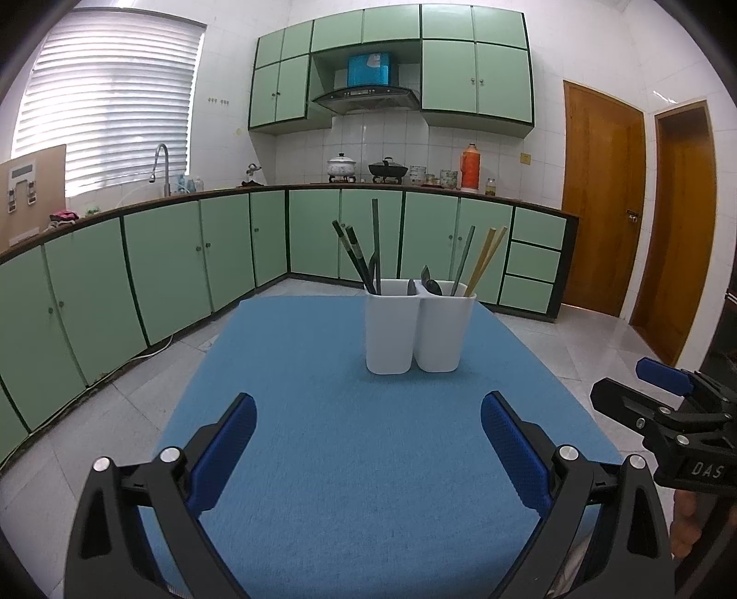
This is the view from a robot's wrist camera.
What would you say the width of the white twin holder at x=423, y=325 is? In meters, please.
0.144 m.
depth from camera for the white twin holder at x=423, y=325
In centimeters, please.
38.0 cm.
